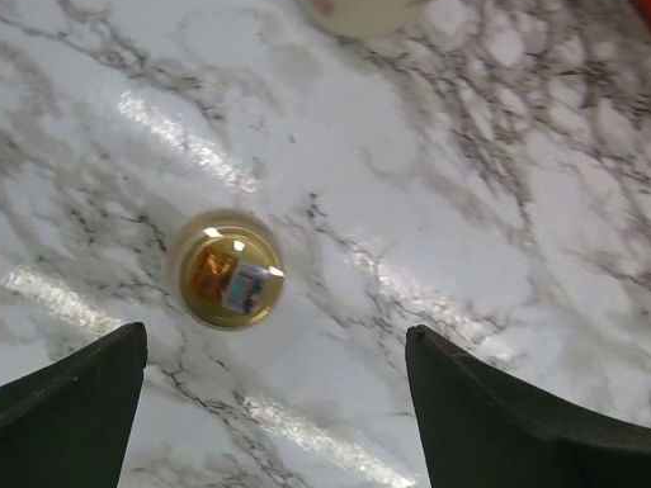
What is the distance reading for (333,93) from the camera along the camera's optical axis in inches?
10.96

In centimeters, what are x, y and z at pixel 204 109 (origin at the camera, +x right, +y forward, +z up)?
(-6.4, 26.2, 7.0)

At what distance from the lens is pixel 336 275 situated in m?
0.285

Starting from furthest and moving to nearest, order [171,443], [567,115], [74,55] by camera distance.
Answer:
[567,115] > [171,443] > [74,55]

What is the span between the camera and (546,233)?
0.318 meters

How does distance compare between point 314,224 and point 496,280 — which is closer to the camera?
point 314,224

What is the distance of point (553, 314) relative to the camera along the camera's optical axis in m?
0.323

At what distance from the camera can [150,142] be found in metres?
0.255

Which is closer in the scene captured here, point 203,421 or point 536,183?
point 203,421

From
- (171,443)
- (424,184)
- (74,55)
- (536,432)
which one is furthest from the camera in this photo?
(424,184)

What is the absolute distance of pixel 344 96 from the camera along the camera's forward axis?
11.03 inches

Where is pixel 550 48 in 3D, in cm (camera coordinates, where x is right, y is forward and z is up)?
(13.4, 31.0, 11.7)

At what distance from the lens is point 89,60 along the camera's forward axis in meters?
0.246

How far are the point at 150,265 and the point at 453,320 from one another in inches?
7.10

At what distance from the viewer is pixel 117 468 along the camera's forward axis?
119 millimetres

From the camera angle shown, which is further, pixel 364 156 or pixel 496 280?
pixel 496 280

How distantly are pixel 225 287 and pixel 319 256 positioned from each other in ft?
0.369

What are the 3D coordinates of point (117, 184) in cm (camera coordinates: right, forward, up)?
(-10.8, 25.3, 3.1)

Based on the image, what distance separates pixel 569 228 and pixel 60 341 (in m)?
0.307

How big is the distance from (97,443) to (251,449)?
0.615 feet

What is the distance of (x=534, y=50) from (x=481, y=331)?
0.172 m

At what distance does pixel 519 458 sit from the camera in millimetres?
76

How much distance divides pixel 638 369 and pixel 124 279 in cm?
33.7
